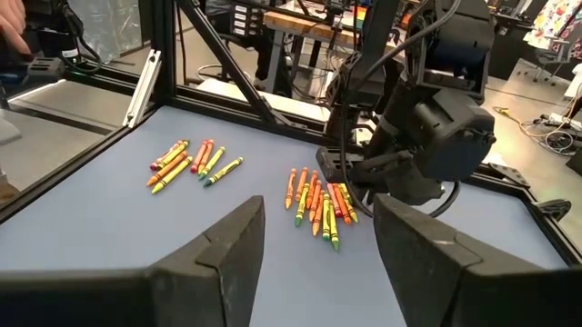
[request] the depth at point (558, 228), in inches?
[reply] 18.9 inches
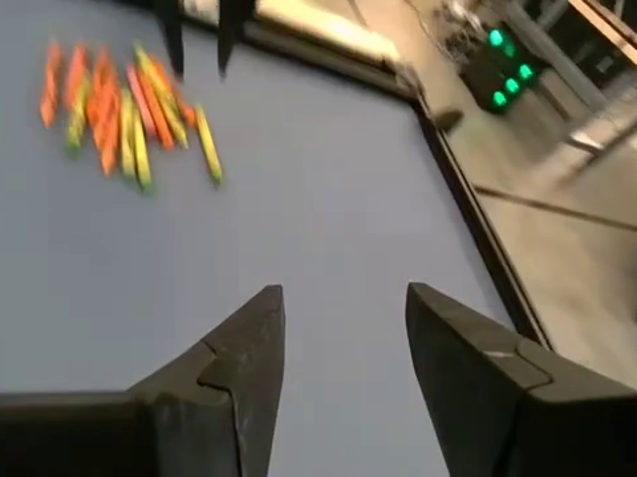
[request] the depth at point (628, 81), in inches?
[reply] 106.4 inches
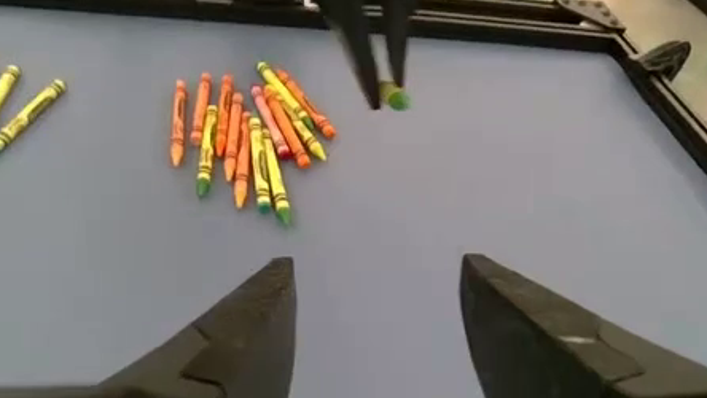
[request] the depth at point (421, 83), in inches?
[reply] 18.3 inches
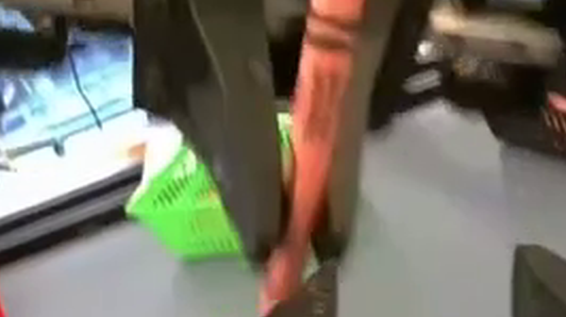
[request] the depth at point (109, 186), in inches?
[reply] 26.4 inches
